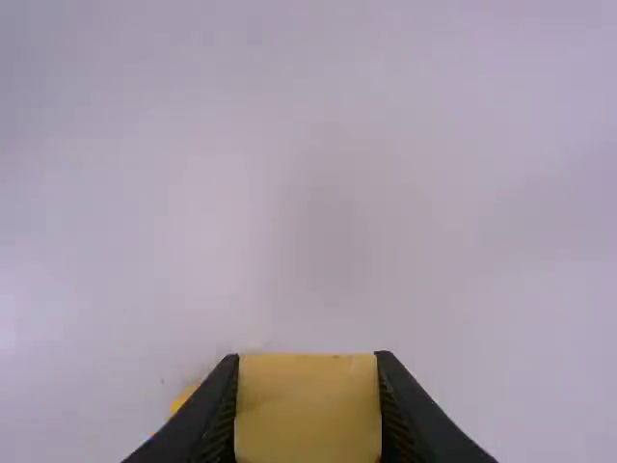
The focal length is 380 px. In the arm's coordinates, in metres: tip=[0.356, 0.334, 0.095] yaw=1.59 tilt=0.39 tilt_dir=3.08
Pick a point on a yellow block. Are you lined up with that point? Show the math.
Yellow block: at (307, 409)
Spot straight below the gripper: (312, 374)
Gap right in the picture ≈ -0.002 m
Gap up in the picture ≈ -0.001 m
Picture right, in the arm's axes = (cos(yaw), sin(yaw)) = (cos(1.59), sin(1.59)) = (-0.019, 1.000)
Picture up, in the arm's axes = (-sin(yaw), cos(yaw)) = (-1.000, -0.019)
Move = gap right · picture right + gap up · picture up = -0.002 · (-0.019, 1.000) + (-0.001) · (-1.000, -0.019) = (0.001, -0.002) m
Target = tip + move = (0.356, 0.334) + (0.001, -0.002) = (0.357, 0.332) m
Length of the move = √(0.001² + (-0.002)²) = 0.002 m
Lined up (within 0.02 m)? 0.002 < 0.02, so yes
